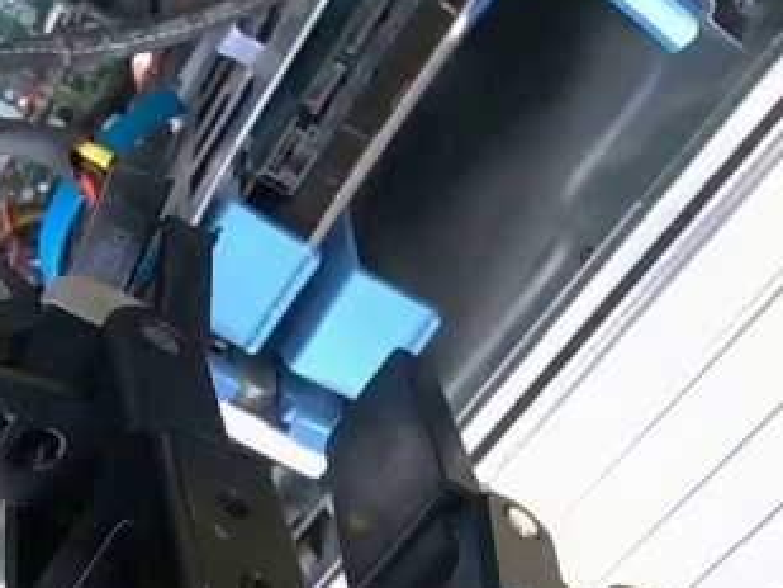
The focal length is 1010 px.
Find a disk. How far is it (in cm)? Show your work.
Position in the image: (320, 313)
Edge pixels: (288, 369), (383, 281)
Span in pixels = √((383 - 288)² + (369 - 281)²) = 129 px
Actual span ≈ 2.7 cm
Depth = focal length · actual span / span in pixels = 1010 · 2.7 / 129 = 21.1 cm
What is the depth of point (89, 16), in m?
0.305
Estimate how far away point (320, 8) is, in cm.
18.3
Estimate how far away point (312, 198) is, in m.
0.195
